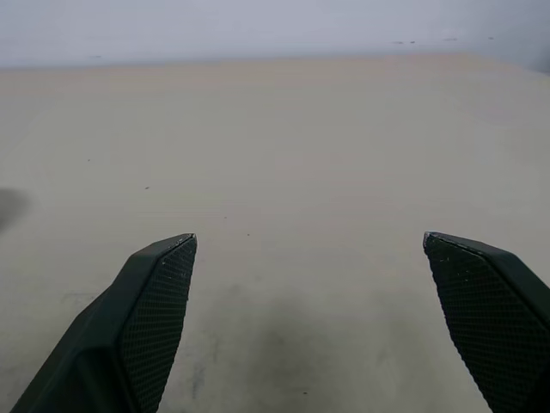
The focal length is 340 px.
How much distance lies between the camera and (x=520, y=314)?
65 millimetres

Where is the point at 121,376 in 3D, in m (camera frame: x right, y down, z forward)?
(-0.026, 0.030, 0.059)

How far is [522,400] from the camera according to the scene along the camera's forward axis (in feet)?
0.212

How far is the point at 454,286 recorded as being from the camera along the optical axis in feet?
0.286

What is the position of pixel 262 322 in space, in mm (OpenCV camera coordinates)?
(-3, 47, 138)

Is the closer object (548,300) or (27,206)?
(548,300)

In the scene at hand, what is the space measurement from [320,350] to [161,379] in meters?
0.072

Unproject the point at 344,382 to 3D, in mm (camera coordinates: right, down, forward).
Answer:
(26, 63, 120)

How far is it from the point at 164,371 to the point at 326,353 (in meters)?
0.071

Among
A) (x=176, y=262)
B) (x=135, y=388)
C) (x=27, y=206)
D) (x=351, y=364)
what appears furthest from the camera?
(x=27, y=206)

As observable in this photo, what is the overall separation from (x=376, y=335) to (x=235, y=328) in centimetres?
5.5

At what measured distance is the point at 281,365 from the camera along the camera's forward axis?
4.94 inches

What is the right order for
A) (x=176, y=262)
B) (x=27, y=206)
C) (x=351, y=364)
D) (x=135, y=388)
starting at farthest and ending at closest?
(x=27, y=206), (x=351, y=364), (x=176, y=262), (x=135, y=388)

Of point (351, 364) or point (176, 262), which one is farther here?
point (351, 364)

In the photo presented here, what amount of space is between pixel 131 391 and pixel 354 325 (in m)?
0.094

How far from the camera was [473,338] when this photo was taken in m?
0.079

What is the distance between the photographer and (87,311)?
6.6 centimetres

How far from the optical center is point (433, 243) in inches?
3.85

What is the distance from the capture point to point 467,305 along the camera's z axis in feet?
0.267

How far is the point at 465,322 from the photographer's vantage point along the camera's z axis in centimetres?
8.2

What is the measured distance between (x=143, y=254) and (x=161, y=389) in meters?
0.030

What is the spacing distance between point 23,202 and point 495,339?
25.4 centimetres
